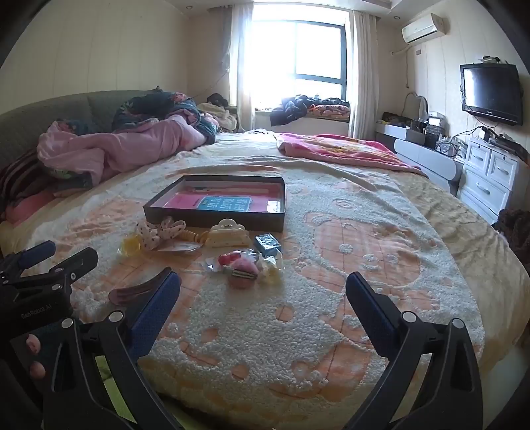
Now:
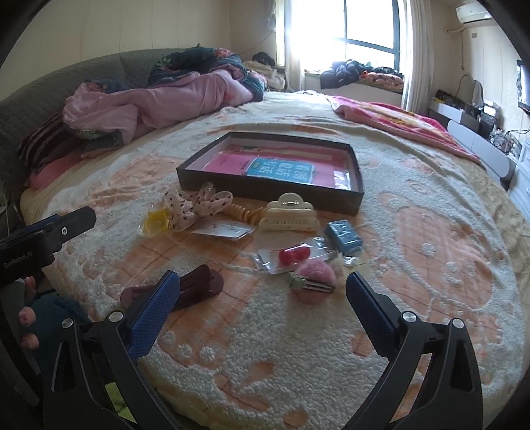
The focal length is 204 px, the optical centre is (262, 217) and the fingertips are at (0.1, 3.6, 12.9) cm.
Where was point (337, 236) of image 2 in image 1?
[261, 244]
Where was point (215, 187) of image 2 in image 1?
[173, 219]
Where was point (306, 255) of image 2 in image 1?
[237, 258]
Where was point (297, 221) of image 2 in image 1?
[233, 238]
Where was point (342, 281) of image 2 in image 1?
[263, 273]
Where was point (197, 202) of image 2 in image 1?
[161, 230]
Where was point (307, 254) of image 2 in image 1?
[238, 257]
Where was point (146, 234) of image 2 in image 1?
[124, 254]
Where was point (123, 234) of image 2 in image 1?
[104, 256]
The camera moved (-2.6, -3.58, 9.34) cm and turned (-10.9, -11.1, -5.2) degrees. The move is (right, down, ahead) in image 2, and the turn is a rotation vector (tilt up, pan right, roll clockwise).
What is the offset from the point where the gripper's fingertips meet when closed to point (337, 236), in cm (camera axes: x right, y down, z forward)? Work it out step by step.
In image 1: (261, 244)
Lens distortion: too large to triangulate
Depth by eye ≈ 21.4 cm
Right of the camera ≈ 8.3 cm
Down from the camera ≈ 2.2 cm
Offset = (right, down, depth) - fingertips = (8.3, 2.2, 21.4) - (0.1, 3.6, 12.9) = (8.2, -1.4, 8.5) cm
If I closed now, would that point be between the fingertips? no
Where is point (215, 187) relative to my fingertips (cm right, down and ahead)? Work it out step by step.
In image 1: (173, 219)
Lens distortion: too large to triangulate
Depth by eye ≈ 31.4 cm
Right of the camera ≈ -7.5 cm
Down from the camera ≈ -4.8 cm
Offset = (right, down, depth) - fingertips = (-7.5, -4.8, 31.4) - (0.1, 3.6, 12.9) = (-7.6, -8.4, 18.5) cm
If I closed now, would that point be between the fingertips? no
